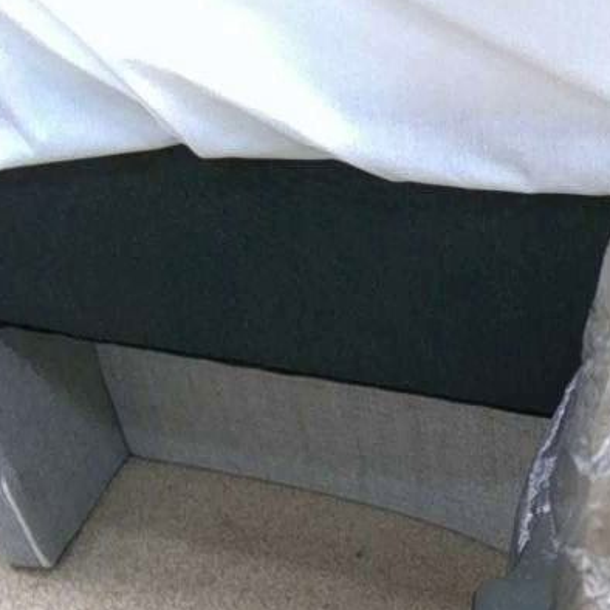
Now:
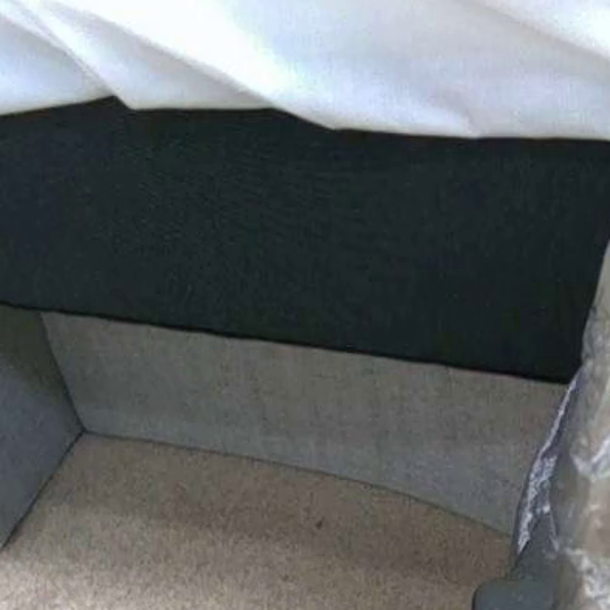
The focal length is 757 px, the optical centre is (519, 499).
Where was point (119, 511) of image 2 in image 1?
[166, 536]
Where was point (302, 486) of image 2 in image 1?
[342, 517]
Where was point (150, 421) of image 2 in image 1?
[196, 449]
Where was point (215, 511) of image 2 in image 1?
[258, 538]
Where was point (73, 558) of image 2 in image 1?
[121, 580]
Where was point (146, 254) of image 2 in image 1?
[205, 293]
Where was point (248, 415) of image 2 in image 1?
[292, 446]
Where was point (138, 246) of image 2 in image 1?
[198, 285]
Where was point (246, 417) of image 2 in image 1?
[290, 447]
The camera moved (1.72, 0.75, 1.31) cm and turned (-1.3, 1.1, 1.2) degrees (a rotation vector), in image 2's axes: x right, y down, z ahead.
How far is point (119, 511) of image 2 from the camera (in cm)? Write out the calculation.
Same point in image 1: (166, 536)
Lens distortion: small, but non-square pixels can throw off triangulation
Estimated depth: about 60.3 cm
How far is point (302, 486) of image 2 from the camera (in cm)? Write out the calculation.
Same point in image 1: (342, 517)
Lens distortion: small
Without the rotation = (342, 517) rotated by (1.3, -1.1, -1.2) degrees = (327, 504)
Shift in x = 327 - 302 = 25 px
Pixels from centre = 327 - 519 = -192 px
Depth = (focal length * move right - pixels from centre * move ahead) / shift = (757 * 1.72 - (-192) * 1.31) / 25 = (1302.04 - (-251.52)) / 25 = 1553.56 / 25 = 62.1 cm
